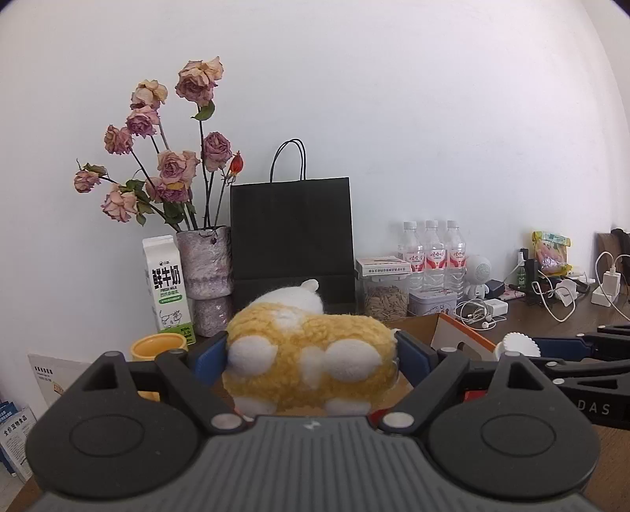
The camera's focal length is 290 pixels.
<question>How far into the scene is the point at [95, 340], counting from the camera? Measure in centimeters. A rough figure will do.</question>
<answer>around 71 cm</answer>
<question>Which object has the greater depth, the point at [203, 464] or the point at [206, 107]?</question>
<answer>the point at [206, 107]</answer>
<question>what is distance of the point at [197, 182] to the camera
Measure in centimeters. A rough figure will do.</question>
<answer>around 66 cm</answer>
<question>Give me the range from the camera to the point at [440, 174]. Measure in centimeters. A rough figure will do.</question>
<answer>around 71 cm</answer>
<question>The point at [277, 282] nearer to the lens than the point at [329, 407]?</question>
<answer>no</answer>
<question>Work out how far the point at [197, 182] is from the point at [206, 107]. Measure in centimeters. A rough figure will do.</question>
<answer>around 27 cm</answer>
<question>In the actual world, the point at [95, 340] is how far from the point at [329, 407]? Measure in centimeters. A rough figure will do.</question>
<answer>around 93 cm</answer>
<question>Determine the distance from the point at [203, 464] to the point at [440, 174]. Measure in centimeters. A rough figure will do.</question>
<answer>around 80 cm</answer>
